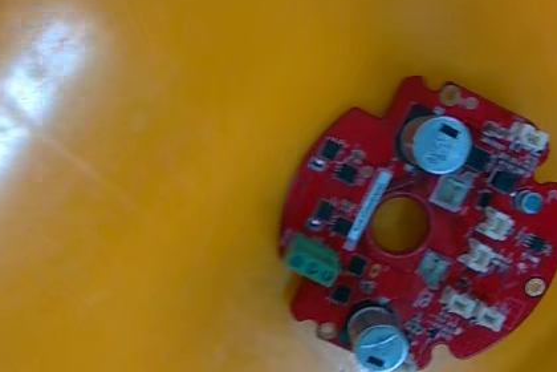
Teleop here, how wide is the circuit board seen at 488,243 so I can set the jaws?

0.090 m

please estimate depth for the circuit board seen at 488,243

0.164 m

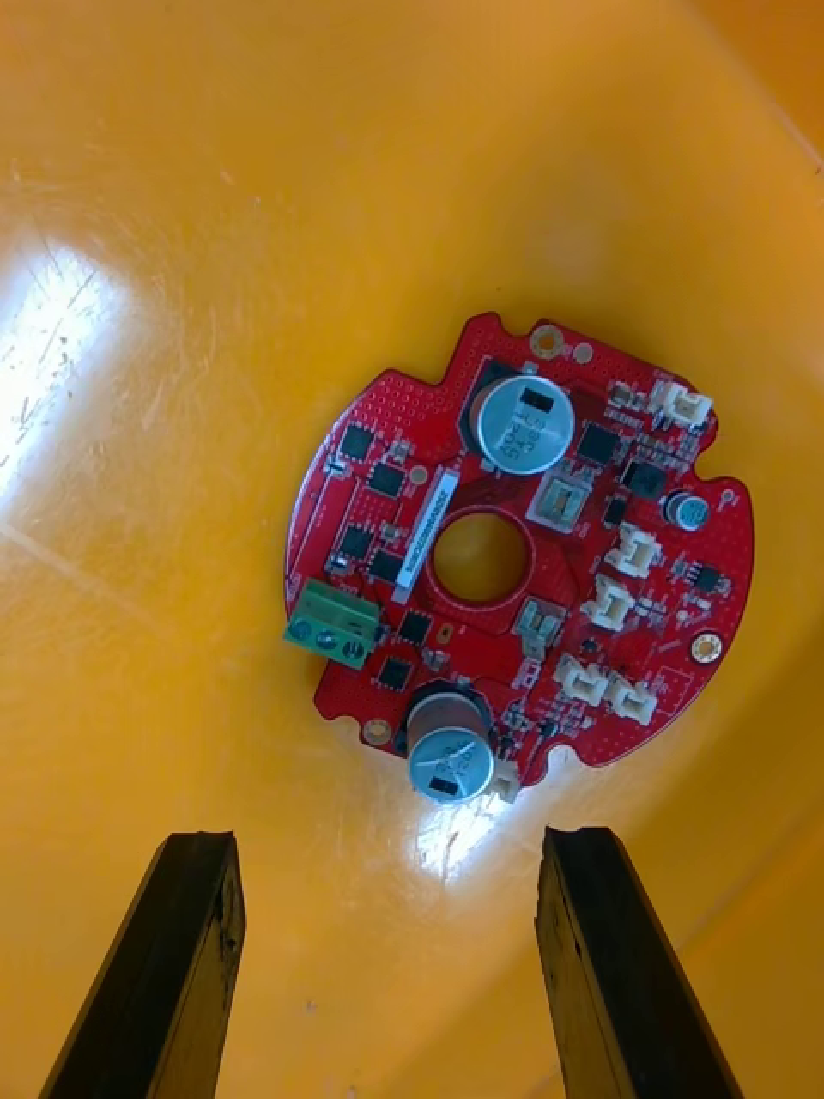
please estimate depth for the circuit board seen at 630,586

0.131 m

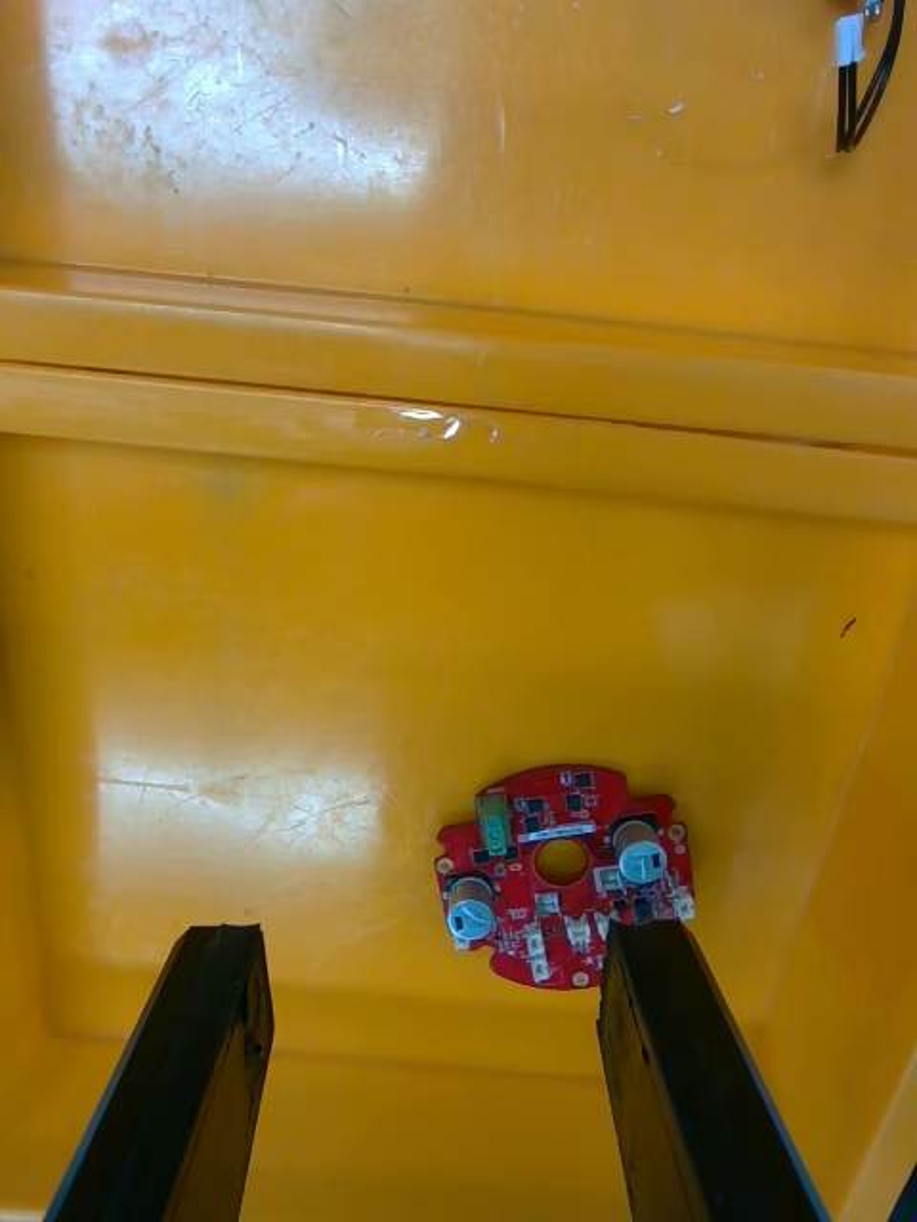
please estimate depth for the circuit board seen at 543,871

0.276 m

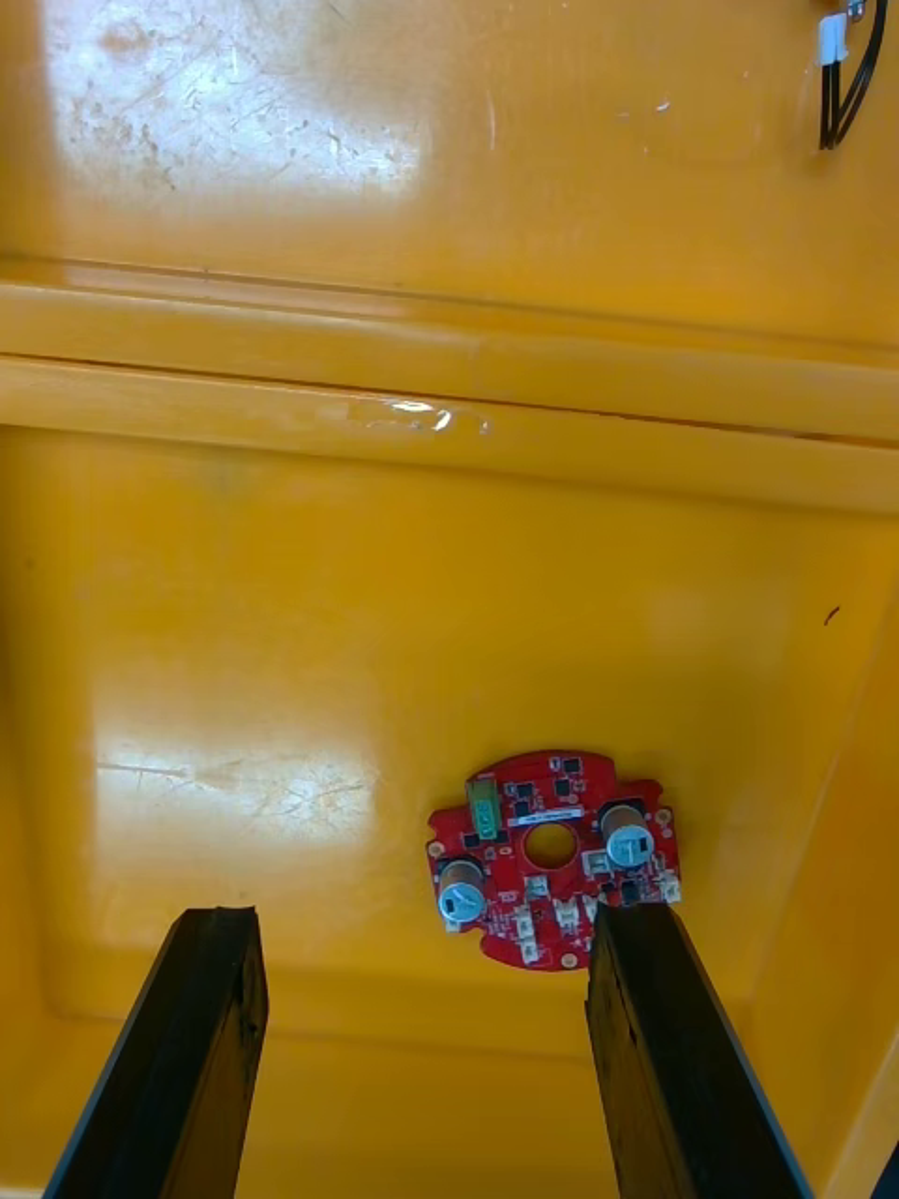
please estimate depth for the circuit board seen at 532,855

0.277 m

